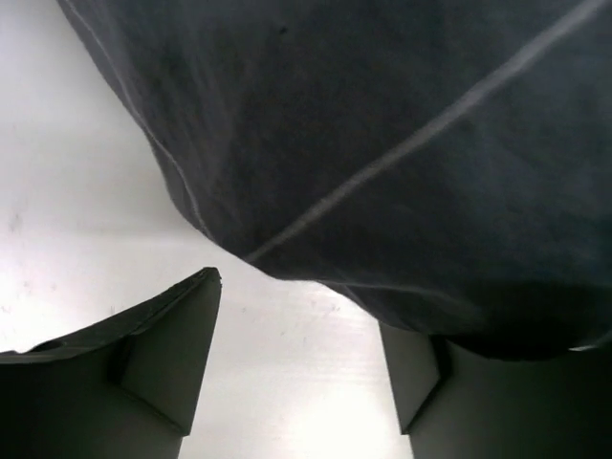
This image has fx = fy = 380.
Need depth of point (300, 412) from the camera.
About 22.3 cm

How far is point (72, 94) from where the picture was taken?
About 16.7 cm

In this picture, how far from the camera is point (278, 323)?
About 20.5 cm

